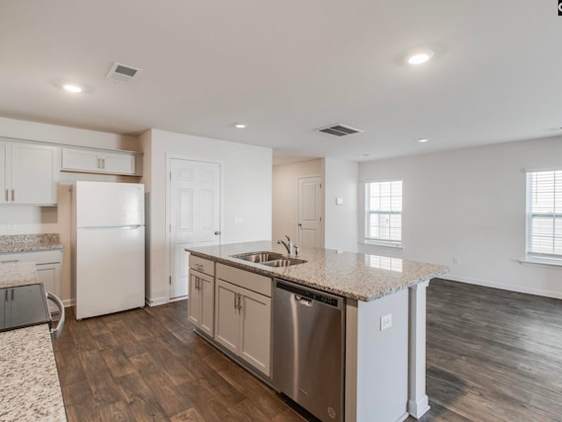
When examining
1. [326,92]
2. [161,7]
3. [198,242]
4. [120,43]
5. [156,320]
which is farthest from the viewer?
[198,242]

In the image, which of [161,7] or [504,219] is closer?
[161,7]

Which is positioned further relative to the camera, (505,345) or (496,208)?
(496,208)

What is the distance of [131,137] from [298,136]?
251 cm

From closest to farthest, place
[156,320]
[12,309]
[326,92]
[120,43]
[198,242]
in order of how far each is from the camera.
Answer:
[12,309]
[120,43]
[326,92]
[156,320]
[198,242]

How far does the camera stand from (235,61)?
7.40ft

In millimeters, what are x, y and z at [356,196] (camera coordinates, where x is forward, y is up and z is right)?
(7200, 349, 1745)

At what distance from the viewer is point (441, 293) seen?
488 centimetres

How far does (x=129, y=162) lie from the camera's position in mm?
4261

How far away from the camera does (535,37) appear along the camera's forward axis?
6.36 feet

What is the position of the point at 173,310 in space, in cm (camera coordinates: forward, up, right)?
(394, -130, -141)

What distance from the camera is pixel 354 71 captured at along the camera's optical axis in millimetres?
2414

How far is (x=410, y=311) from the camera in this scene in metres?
2.07

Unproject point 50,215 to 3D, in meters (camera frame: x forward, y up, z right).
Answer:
(3.92, -0.06, -3.03)

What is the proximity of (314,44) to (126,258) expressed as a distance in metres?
3.33

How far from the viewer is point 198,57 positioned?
2.19 metres

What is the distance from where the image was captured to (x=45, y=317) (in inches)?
46.9

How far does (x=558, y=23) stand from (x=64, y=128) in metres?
4.95

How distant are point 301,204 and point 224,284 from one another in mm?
4477

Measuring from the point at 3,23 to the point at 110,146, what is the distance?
268cm

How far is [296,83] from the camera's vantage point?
2.65 meters

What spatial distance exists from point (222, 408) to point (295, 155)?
16.0 ft

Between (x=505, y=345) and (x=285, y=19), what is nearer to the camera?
(x=285, y=19)
